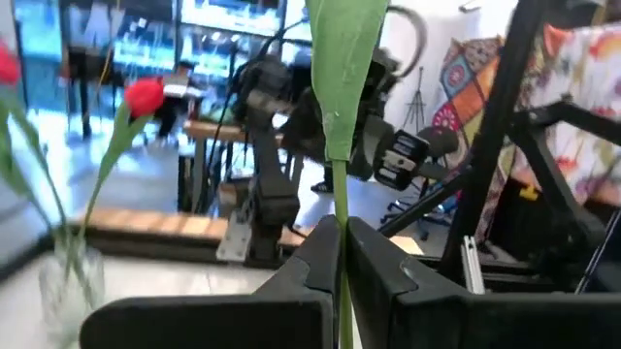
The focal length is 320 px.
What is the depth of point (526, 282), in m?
0.615
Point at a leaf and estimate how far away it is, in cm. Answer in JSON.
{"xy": [345, 19], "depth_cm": 8.6}
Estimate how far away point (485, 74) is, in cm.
270.0
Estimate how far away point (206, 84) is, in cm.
383.2
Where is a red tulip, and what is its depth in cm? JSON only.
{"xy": [146, 92], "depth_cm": 35.2}
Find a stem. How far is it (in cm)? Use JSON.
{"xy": [340, 165], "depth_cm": 9.9}
